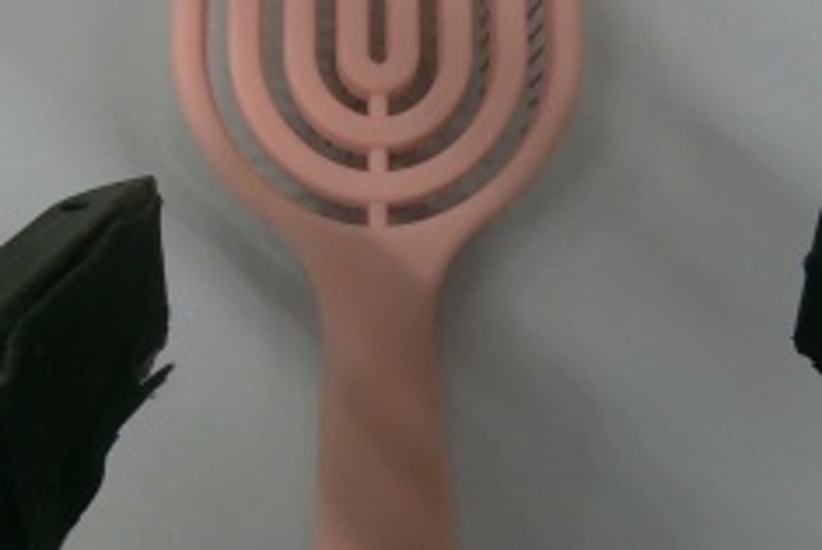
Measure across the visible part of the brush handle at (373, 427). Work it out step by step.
Actual size ~ 2.1 cm
Edges: (323, 427), (442, 427)
Size in pixels = 442 - 323 = 119 px
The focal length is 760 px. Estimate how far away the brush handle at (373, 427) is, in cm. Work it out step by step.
Depth = focal length * actual size / size in pixels = 760 * 2.1 / 119 = 13.4 cm
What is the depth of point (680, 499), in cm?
15.8
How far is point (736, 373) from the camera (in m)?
0.16
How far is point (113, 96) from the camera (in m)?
0.16
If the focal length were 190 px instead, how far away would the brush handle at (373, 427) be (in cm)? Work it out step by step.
Depth = focal length * actual size / size in pixels = 190 * 2.1 / 119 = 3.4 cm
